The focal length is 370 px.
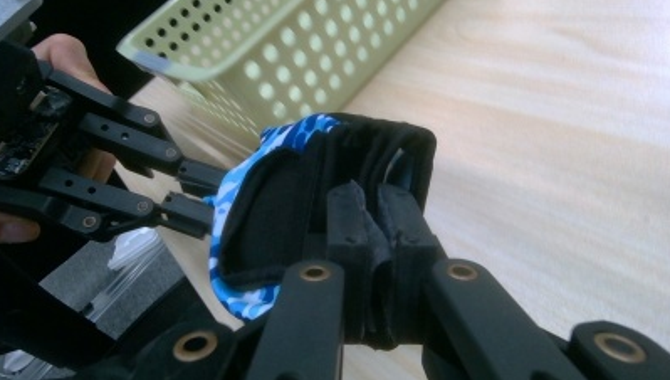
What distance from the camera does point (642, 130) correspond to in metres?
0.167

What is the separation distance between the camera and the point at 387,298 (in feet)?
0.261

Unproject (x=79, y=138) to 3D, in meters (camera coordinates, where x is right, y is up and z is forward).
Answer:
(-0.129, 0.026, 0.181)

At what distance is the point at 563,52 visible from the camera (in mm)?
213

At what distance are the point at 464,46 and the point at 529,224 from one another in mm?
146

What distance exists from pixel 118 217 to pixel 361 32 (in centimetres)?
18.8

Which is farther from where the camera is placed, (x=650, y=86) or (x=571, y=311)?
(x=650, y=86)

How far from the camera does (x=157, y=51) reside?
0.348m

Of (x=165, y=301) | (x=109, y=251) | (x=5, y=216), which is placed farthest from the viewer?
(x=109, y=251)

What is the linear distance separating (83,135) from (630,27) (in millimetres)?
299

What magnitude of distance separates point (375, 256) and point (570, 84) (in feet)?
0.595

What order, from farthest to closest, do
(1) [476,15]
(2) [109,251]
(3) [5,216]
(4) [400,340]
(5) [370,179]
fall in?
(2) [109,251] > (1) [476,15] > (3) [5,216] > (5) [370,179] > (4) [400,340]

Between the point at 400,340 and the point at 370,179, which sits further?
the point at 370,179

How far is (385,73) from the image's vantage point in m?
0.273

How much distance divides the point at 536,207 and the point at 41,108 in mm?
233

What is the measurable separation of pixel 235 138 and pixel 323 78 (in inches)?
4.10

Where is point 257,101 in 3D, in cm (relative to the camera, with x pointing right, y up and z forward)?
(-4.6, 5.3, 21.8)

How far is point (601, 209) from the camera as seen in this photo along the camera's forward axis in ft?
0.507

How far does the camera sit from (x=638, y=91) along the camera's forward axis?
0.586 ft

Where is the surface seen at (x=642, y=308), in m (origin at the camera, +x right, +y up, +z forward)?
(0.109, -0.042, 0.130)

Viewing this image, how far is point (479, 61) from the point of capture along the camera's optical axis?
23.8 cm

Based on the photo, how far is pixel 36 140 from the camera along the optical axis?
162 millimetres
